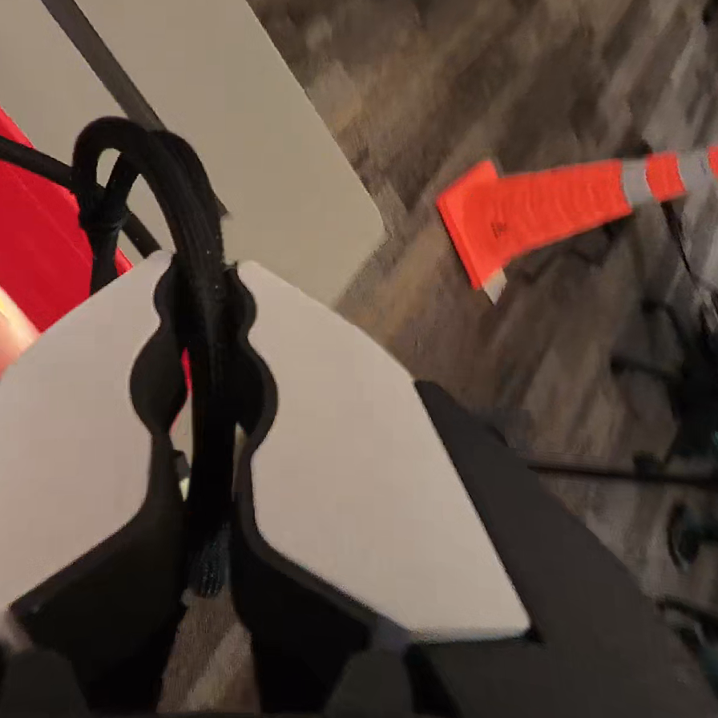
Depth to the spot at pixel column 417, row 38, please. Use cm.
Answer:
It's 189.2 centimetres away.
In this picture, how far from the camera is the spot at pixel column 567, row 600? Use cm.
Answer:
About 7.4 centimetres from the camera.
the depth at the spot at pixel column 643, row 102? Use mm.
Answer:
Somewhere near 3043 millimetres.
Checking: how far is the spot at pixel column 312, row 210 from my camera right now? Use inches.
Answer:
23.4 inches or so.
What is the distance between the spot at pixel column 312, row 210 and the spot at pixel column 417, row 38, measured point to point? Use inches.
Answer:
Roughly 60.4 inches in a straight line.
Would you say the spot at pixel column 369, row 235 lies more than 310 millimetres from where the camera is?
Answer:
yes
